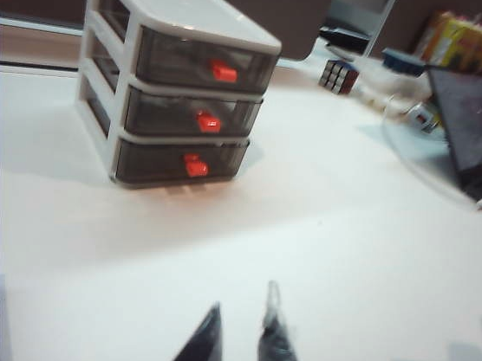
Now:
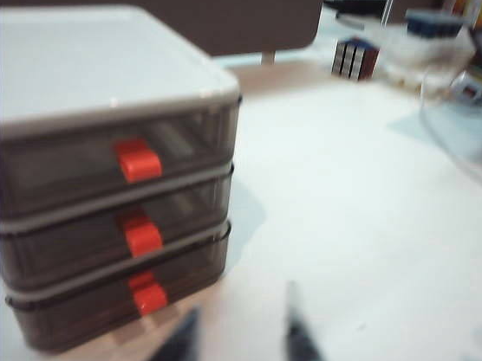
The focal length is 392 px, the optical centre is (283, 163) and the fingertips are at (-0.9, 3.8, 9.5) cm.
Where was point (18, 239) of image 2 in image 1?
[143, 95]
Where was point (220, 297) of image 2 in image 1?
[232, 189]
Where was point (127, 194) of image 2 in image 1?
[204, 92]
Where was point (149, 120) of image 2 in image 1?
[232, 50]
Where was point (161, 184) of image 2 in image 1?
[224, 93]
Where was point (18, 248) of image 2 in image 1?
[139, 101]
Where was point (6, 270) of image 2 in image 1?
[127, 115]
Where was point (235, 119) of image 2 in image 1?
[273, 66]
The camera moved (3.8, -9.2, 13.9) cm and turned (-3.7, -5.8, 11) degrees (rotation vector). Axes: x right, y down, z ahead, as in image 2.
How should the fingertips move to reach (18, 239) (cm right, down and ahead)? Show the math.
Match in image 1: (143, 95)
Lens distortion: small
With the camera's turn undone = (143, 95) rotated by (3.7, 5.8, -11) degrees = (172, 95)
Disparity in x = 172 - 18 = 154 px
Pixels from centre = 172 - 283 = -111 px
Depth = (focal length × move right - pixels from centre × move ahead) / disparity = (392 × 3.8 - (-111) × 13.9) / 154 = (1489.6 - (-1542.9)) / 154 = 3032.5 / 154 = 19.7 cm
Right of the camera = (x - centre x) × depth / focal length = (18 - 283) × 19.7 / 392 = -13.3 cm
Down from the camera = (y - centre y) × depth / focal length = (239 - 163) × 19.7 / 392 = 3.8 cm
Offset = (right, down, depth) - fingertips = (-13.3, 3.8, 19.7) - (-0.9, 3.8, 9.5) = (-12.4, 0.0, 10.2) cm
Between the fingers? no
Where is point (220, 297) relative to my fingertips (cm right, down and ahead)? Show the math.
Match in image 1: (232, 189)
Lens distortion: small
With the camera's turn undone = (232, 189) rotated by (3.7, 5.8, -11) degrees = (275, 169)
Disparity in y = 169 - 297 = -128 px
Pixels from centre = 169 - 163 = 6 px
Depth = (focal length × move down - pixels from centre × move ahead) / disparity = (392 × (-9.2) - 6 × 13.9) / (-128) = (-3606.4 - 83.4) / (-128) = -3689.8 / (-128) = 28.8 cm
Right of the camera = (x - centre x) × depth / focal length = (220 - 283) × 28.8 / 392 = -4.6 cm
Down from the camera = (y - centre y) × depth / focal length = (297 - 163) × 28.8 / 392 = 9.8 cm
Offset = (right, down, depth) - fingertips = (-4.6, 9.8, 28.8) - (-0.9, 3.8, 9.5) = (-3.7, 6.0, 19.3) cm
Between the fingers? no
